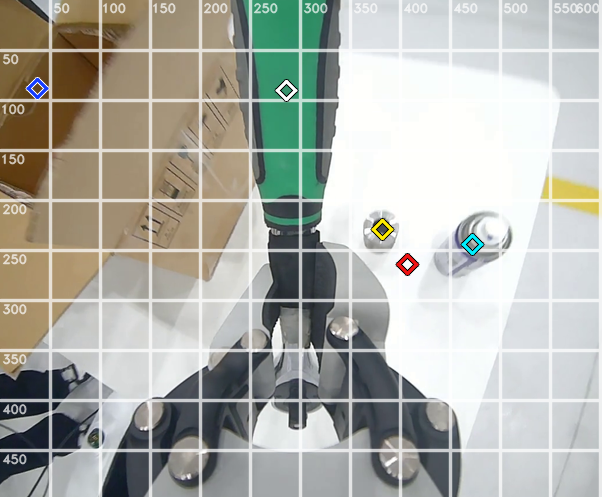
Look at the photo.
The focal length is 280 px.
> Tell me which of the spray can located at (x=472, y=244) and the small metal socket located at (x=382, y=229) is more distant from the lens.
The small metal socket.
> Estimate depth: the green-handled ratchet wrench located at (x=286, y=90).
About 6.9 cm.
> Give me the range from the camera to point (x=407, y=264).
About 34.1 cm.
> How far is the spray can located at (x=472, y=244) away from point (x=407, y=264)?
About 10.6 cm.
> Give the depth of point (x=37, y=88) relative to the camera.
About 37.5 cm.
